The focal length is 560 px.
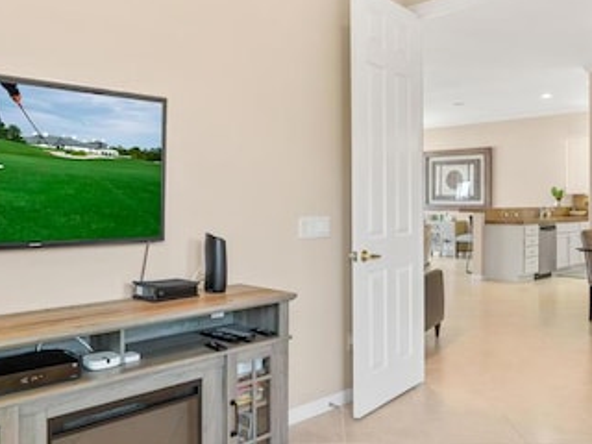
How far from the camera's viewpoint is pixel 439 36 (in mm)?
5258

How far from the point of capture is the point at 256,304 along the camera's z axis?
242 centimetres

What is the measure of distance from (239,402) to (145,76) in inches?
57.3

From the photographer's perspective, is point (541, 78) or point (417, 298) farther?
point (541, 78)

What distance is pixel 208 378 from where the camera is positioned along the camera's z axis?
229 centimetres

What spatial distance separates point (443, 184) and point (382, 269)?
8592 mm

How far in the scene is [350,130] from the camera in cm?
326

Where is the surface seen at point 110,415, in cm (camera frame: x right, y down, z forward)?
(-62, 67, 209)

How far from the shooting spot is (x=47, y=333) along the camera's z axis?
192 centimetres

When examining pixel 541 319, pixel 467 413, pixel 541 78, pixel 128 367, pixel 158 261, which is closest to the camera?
pixel 128 367

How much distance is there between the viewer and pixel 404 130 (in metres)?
3.39

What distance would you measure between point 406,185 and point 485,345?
194 cm

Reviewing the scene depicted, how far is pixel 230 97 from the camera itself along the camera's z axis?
284 centimetres

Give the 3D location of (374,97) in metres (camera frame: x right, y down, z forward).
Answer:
(0.46, -0.72, 3.15)

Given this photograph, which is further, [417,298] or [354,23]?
[417,298]

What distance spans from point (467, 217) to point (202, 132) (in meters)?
8.16

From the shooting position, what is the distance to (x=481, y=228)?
8071 millimetres

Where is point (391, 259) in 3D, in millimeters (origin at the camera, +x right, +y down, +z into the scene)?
(581, 226, 3291)

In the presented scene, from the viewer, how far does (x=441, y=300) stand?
15.2 feet

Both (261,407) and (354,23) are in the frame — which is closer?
(261,407)

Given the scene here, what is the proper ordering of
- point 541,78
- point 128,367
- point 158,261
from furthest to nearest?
1. point 541,78
2. point 158,261
3. point 128,367

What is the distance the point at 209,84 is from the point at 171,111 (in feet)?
0.83

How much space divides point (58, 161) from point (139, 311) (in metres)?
0.67
